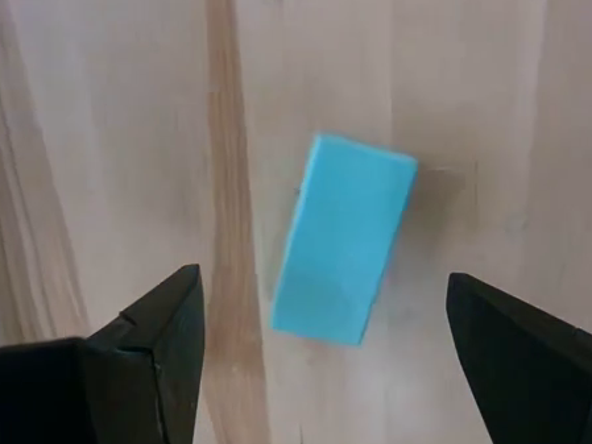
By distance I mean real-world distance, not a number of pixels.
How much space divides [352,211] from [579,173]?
7.5 cm

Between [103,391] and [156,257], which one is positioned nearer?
[103,391]

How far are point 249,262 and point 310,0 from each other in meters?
0.080

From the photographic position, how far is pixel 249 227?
0.136m

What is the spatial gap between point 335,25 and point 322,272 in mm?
70

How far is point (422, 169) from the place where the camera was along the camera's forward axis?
0.129 meters

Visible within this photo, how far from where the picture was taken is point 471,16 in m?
0.117

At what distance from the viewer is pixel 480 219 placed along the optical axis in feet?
0.437

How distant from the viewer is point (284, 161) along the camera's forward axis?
0.130 metres

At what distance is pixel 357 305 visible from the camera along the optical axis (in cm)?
12.6

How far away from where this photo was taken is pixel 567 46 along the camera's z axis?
0.119 metres

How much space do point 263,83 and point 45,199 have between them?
7.6 cm

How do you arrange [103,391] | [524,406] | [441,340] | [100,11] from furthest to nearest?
[441,340], [100,11], [524,406], [103,391]

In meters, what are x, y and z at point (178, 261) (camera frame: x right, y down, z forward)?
(-0.037, 0.013, 0.139)

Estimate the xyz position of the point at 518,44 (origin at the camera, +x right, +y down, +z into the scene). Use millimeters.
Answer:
(65, -52, 119)

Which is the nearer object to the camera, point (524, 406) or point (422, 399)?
point (524, 406)

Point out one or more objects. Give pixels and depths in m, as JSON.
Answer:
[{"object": "light blue block", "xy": [342, 237], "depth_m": 0.120}]

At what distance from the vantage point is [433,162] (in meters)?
0.129
